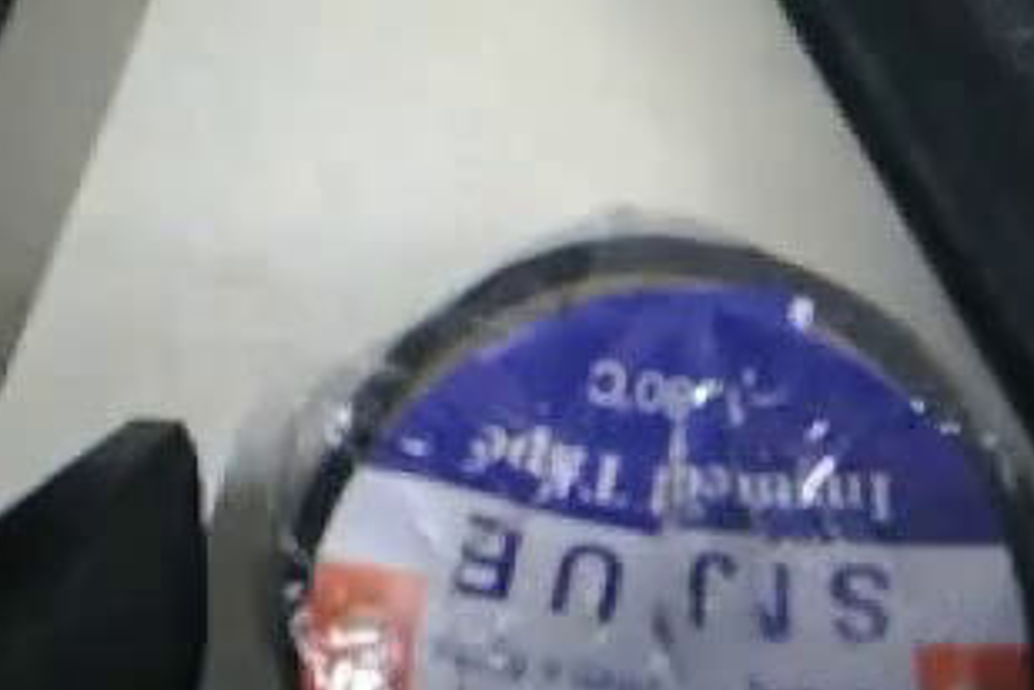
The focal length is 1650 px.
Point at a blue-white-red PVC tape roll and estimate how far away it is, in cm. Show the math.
Location: (657, 634)
Endpoints: (276, 624), (1032, 624)
Apparent size = 1032 − 276 = 756 px
Real size ≈ 4.9 cm
Depth = focal length × real size / apparent size = 1650 × 4.9 / 756 = 10.7 cm
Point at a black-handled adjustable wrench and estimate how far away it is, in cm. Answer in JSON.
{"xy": [958, 51], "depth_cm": 13.3}
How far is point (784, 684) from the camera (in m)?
0.104
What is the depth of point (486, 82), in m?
0.140
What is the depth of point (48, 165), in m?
0.138
